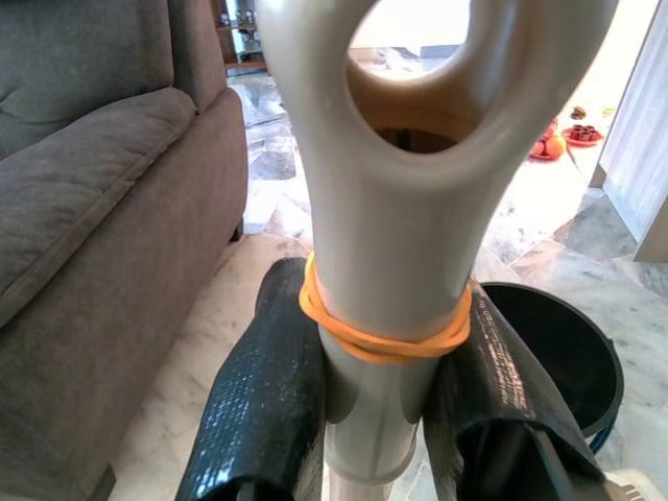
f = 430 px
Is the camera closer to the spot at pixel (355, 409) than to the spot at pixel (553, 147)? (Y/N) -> Y.
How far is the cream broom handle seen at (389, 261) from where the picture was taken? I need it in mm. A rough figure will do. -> 72 millimetres.
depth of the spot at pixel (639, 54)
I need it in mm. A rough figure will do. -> 1230 millimetres.
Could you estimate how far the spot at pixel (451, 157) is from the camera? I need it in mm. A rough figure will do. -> 65 millimetres.
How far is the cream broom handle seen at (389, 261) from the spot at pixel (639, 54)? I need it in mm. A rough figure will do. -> 1544 millimetres.
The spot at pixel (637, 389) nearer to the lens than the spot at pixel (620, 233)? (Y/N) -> Y.
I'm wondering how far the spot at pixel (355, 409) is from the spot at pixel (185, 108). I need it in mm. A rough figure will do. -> 972 millimetres.
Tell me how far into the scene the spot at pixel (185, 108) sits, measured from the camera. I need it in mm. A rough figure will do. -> 926 millimetres.
